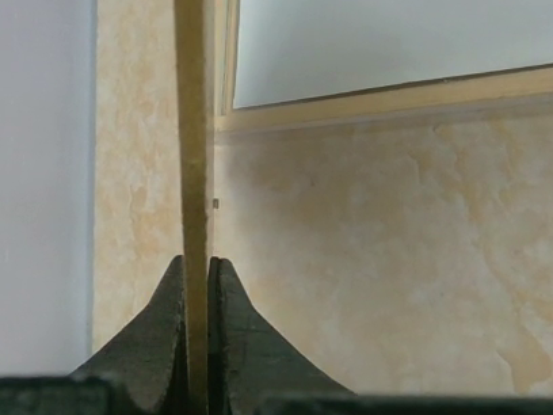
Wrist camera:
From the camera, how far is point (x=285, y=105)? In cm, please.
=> 50.8 centimetres.
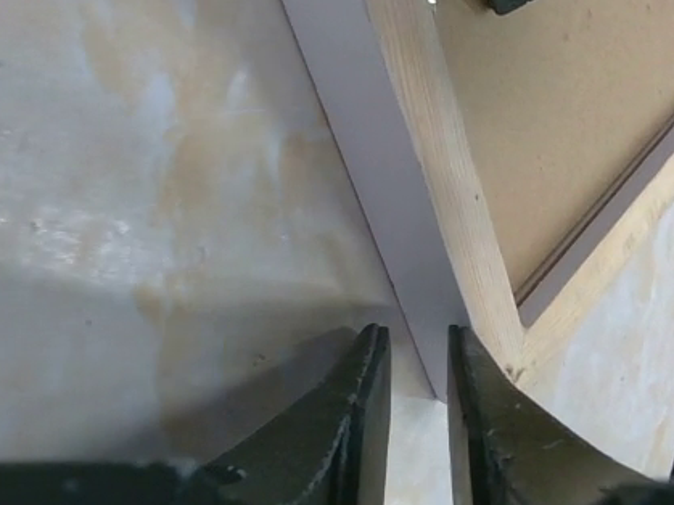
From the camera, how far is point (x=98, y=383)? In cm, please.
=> 11.3 centimetres.
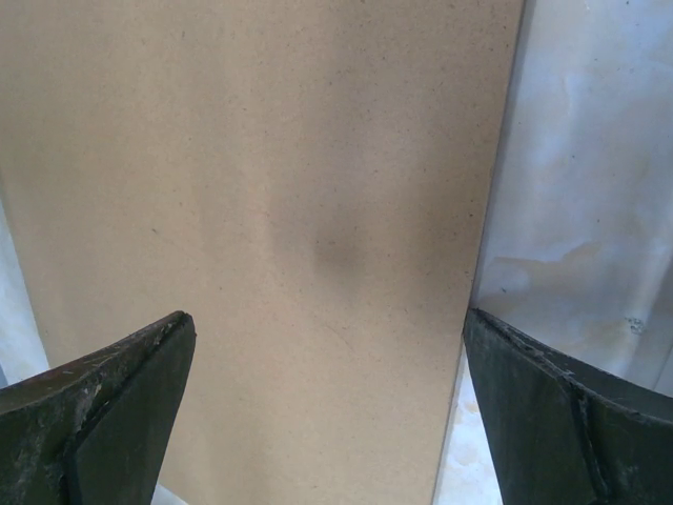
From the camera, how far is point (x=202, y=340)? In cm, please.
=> 23.5 centimetres.
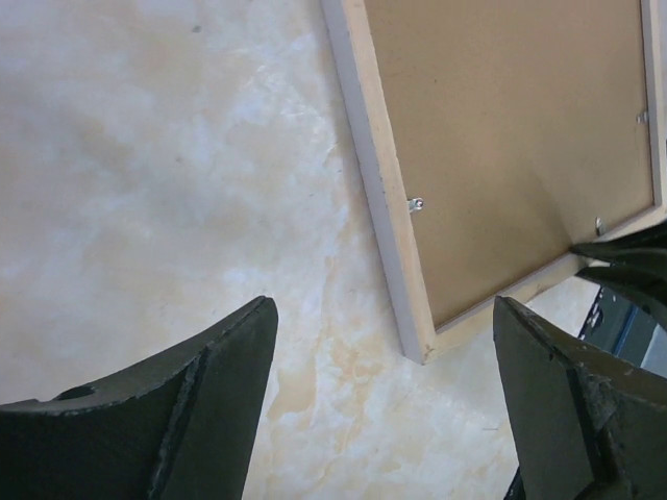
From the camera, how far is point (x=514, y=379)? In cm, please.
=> 12.0 centimetres.
